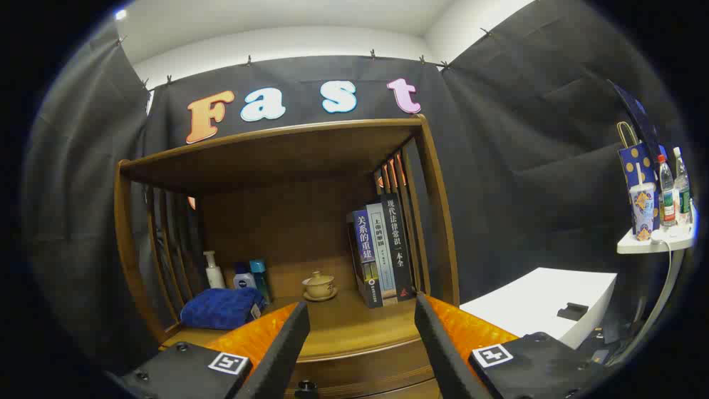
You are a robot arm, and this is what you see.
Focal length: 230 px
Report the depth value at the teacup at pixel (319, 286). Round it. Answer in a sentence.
The image puts the teacup at pixel (319, 286) at a depth of 21 in.

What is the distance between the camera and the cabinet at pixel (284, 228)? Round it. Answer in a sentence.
From the look of it, the cabinet at pixel (284, 228) is 25 in from the camera.

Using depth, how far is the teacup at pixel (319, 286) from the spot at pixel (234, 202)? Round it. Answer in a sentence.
The teacup at pixel (319, 286) and the spot at pixel (234, 202) are 15 in apart.

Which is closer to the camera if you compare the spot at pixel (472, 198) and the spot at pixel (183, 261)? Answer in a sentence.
Between the spot at pixel (472, 198) and the spot at pixel (183, 261), the lens is nearest to the spot at pixel (183, 261).

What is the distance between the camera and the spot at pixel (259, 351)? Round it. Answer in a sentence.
The distance from the camera to the spot at pixel (259, 351) is 3 in.

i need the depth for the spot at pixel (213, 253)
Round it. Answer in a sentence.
The spot at pixel (213, 253) has a depth from the camera of 22 in.

